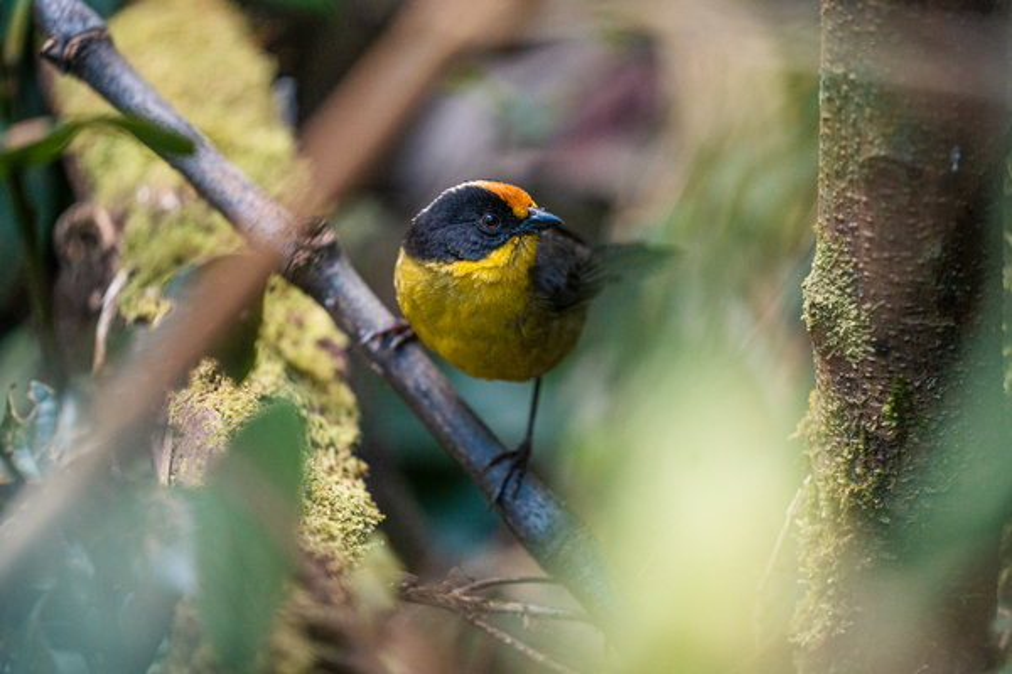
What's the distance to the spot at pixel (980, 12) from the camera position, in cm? 15.1
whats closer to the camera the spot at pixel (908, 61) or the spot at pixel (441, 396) spot at pixel (908, 61)
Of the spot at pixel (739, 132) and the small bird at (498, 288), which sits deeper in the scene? spot at pixel (739, 132)
